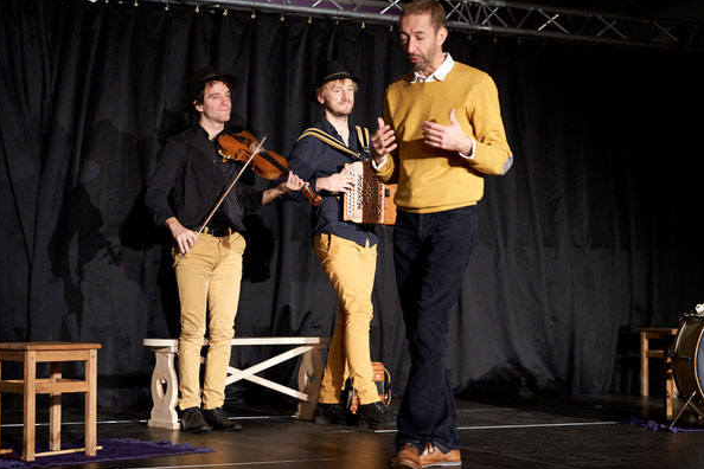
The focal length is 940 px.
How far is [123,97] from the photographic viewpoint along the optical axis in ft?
18.6

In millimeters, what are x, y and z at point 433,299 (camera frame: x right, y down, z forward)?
(283, 225, 3286)

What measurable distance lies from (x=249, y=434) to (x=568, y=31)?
4.38 m

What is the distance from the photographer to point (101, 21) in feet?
18.5

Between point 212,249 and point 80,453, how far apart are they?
4.21 ft

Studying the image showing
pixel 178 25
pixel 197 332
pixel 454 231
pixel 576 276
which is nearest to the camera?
pixel 454 231

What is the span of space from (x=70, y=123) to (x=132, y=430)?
6.37 feet

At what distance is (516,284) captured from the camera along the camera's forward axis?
676cm

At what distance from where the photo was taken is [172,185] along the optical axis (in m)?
4.74

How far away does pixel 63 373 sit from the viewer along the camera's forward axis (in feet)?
18.0

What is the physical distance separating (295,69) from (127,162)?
50.2 inches

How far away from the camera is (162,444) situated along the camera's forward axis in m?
4.06

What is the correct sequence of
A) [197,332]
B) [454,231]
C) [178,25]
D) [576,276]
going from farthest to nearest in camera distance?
[576,276], [178,25], [197,332], [454,231]

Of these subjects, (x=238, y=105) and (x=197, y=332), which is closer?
(x=197, y=332)

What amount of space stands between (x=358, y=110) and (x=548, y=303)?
6.52ft

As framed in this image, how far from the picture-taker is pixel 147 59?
5.76 m

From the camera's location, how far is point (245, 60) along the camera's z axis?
237 inches

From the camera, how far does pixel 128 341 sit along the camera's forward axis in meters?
5.62

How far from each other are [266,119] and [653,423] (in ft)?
9.73

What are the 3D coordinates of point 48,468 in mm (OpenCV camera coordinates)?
(-1127, 868, 3493)

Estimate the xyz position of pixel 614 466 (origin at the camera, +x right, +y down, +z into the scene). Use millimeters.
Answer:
(1016, 896, 3648)

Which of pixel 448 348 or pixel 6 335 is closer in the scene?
pixel 6 335

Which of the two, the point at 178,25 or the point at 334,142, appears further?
the point at 178,25
